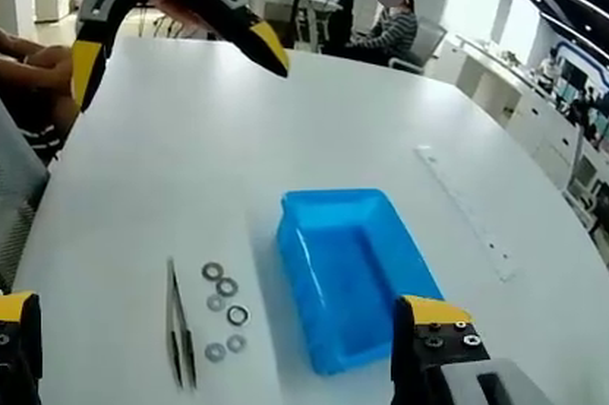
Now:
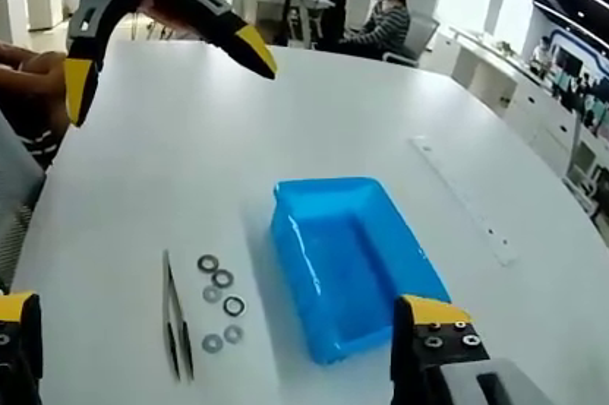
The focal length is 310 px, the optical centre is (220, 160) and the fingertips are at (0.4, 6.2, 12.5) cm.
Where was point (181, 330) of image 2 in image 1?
[184, 338]
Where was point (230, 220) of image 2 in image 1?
[235, 228]
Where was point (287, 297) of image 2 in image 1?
[291, 308]
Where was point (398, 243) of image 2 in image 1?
[402, 255]
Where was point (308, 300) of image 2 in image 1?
[312, 312]
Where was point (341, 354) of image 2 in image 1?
[343, 366]
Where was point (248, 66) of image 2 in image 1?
[261, 63]
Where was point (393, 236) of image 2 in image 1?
[397, 248]
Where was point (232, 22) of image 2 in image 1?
[246, 17]
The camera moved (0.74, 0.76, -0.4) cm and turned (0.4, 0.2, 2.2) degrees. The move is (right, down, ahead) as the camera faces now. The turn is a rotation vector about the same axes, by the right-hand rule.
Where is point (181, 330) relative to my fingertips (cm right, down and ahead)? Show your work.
In image 1: (184, 338)
Lens distortion: too large to triangulate
Estimated depth ≈ 21.4 cm
Right of the camera ≈ -3.0 cm
Down from the camera ≈ 13.2 cm
From the fingertips = (right, down, depth) − fingertips = (-3.0, 13.2, 21.4) − (0.4, 6.2, 12.5) = (-3.4, 7.0, 8.9) cm
Between the fingers? no
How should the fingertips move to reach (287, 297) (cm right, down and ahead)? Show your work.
In image 1: (291, 308)
Lens distortion: too large to triangulate
Estimated depth ≈ 24.6 cm
Right of the camera ≈ 5.9 cm
Down from the camera ≈ 11.9 cm
From the fingertips = (right, down, depth) − fingertips = (5.9, 11.9, 24.6) − (0.4, 6.2, 12.5) = (5.5, 5.7, 12.1) cm
Between the fingers? no
